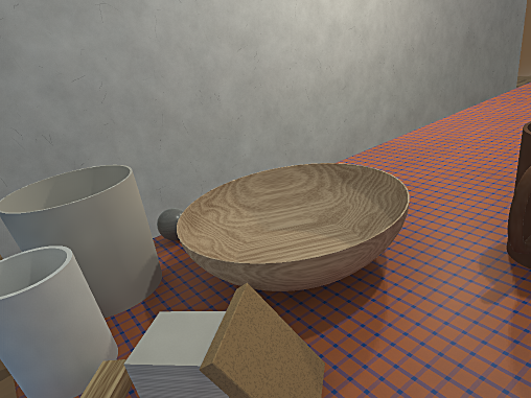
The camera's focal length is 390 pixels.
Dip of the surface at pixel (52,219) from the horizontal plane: 88 deg
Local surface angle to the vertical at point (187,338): 90 deg
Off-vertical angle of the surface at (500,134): 90 deg
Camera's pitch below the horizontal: 22 deg
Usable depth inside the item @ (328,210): 0.056 metres
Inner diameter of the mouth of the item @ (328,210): 0.215 metres
